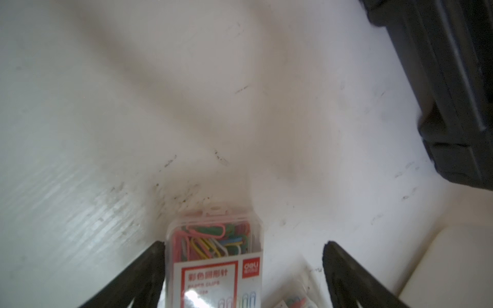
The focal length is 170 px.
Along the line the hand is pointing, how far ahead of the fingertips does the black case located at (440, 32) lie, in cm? 6.9
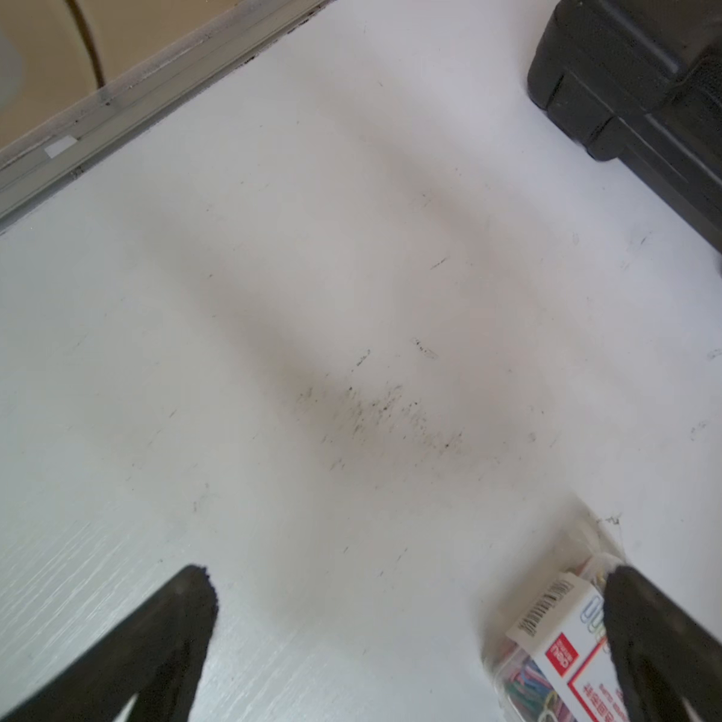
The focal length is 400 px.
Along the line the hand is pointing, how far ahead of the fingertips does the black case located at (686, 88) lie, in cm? 18.2
